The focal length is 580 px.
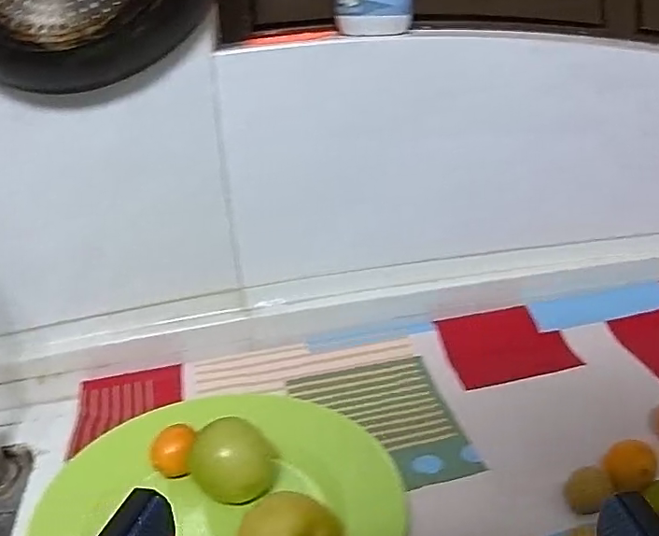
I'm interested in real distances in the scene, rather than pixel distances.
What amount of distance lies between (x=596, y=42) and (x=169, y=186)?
378mm

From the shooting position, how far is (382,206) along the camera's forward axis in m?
0.455

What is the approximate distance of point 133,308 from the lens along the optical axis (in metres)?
0.447

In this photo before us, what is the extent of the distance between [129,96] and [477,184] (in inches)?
11.12

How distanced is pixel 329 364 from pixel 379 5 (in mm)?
278

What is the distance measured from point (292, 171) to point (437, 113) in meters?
0.121

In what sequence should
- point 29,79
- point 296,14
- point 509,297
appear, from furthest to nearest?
1. point 509,297
2. point 296,14
3. point 29,79

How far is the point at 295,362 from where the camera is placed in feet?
1.449

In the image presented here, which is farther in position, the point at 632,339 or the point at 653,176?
the point at 653,176

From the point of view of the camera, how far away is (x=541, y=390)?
1.287ft

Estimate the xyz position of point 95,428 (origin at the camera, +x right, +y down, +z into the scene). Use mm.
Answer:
(-173, 112, 384)

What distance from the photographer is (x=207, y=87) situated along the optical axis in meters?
0.396

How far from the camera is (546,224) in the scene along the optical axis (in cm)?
48.8

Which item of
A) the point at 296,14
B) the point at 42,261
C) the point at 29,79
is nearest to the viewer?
the point at 29,79

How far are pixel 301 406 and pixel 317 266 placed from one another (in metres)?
0.131

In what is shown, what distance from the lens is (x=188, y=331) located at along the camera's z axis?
0.447 meters

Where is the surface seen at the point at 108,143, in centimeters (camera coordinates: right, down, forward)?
(-16.3, -9.4, 39.6)

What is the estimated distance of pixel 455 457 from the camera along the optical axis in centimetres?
33.6

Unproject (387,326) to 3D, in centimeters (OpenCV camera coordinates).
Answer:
(4.8, 4.8, 46.9)

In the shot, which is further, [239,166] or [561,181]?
[561,181]

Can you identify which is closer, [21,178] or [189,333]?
[21,178]

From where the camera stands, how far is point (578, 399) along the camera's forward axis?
1.239 ft

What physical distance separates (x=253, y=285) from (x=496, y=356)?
0.659ft
